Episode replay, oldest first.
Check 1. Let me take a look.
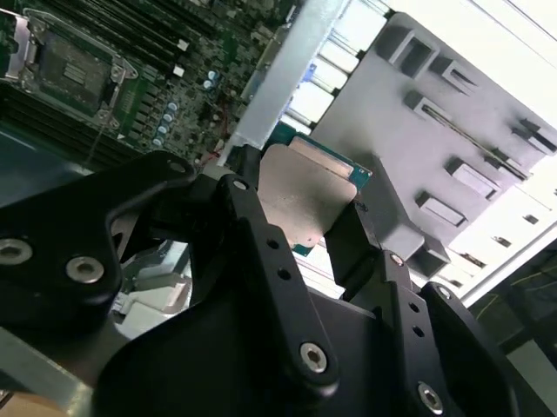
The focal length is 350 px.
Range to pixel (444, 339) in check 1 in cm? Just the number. 10.2
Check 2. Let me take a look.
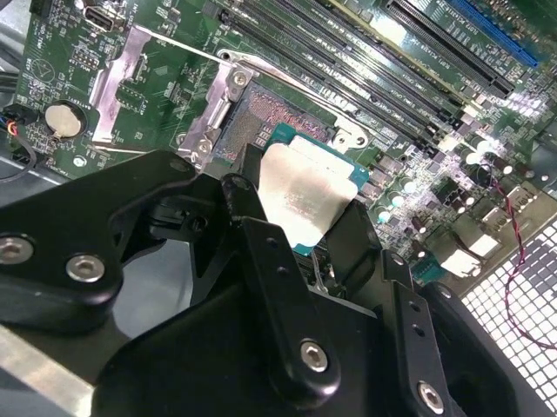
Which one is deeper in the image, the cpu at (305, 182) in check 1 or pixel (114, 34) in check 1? pixel (114, 34) in check 1
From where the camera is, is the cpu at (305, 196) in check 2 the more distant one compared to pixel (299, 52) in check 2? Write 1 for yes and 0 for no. 0
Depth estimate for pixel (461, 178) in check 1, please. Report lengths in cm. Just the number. 35.7
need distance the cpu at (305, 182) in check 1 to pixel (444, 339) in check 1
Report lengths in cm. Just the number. 7.4
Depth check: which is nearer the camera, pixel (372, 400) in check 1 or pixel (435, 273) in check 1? pixel (372, 400) in check 1
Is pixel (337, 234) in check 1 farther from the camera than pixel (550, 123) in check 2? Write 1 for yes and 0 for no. 0
